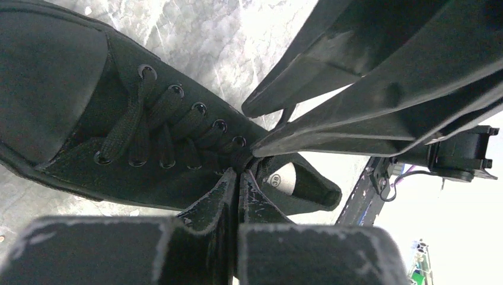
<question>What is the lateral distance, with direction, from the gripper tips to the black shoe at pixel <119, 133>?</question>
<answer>It comes to 5.7 cm to the left.</answer>
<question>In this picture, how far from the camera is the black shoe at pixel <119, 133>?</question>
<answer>12.2 cm.</answer>
